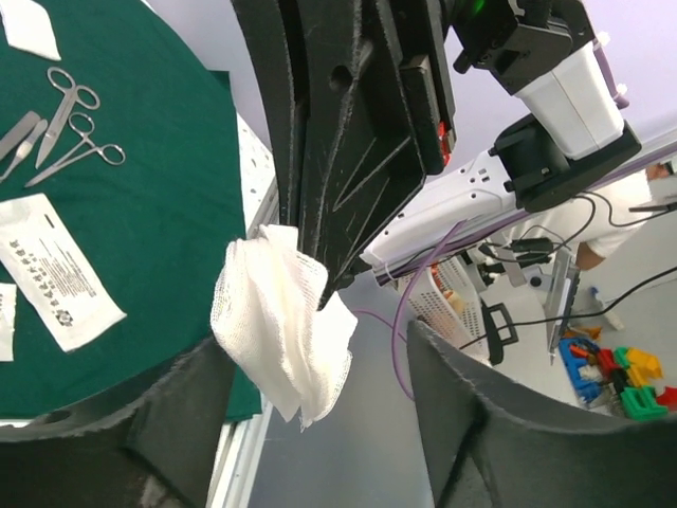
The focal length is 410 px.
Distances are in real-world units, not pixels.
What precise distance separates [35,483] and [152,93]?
1.940ft

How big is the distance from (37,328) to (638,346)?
3.001 metres

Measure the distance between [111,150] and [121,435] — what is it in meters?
0.460

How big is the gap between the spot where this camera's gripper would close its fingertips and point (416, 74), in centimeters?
9.9

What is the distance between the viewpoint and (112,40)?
51.8 centimetres

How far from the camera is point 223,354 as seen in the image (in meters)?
0.127

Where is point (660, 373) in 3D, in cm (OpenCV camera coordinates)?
(181.6, 66.6, 234.8)

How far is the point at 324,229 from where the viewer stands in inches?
5.87

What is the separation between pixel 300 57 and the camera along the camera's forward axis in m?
0.143

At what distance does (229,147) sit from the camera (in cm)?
64.4

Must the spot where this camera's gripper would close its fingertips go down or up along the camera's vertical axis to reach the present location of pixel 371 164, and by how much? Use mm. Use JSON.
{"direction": "up", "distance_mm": 61}

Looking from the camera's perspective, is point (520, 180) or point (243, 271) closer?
point (243, 271)

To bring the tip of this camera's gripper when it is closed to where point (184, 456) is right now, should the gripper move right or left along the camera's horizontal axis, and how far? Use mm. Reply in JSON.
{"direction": "left", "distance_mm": 29}

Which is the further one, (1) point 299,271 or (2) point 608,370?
(2) point 608,370

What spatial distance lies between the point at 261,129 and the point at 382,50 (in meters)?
0.661

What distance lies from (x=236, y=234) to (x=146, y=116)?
18.4 centimetres

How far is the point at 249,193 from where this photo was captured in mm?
642

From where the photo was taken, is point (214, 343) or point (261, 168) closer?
point (214, 343)

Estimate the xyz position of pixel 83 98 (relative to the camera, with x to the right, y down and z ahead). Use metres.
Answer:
(-0.285, -0.172, 0.442)

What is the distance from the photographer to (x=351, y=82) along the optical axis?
13.7 cm

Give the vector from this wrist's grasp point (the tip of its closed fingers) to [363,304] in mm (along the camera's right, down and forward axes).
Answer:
(43, 66, 655)

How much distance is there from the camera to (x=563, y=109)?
333 mm

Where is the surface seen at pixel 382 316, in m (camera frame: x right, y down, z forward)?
(0.076, 0.122, 0.851)

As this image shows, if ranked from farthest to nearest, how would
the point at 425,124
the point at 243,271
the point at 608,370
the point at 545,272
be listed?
the point at 608,370 → the point at 545,272 → the point at 425,124 → the point at 243,271

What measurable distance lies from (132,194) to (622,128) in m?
0.497

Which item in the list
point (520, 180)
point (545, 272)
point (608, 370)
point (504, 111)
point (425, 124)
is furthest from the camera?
point (608, 370)

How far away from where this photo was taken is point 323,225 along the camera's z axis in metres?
0.148
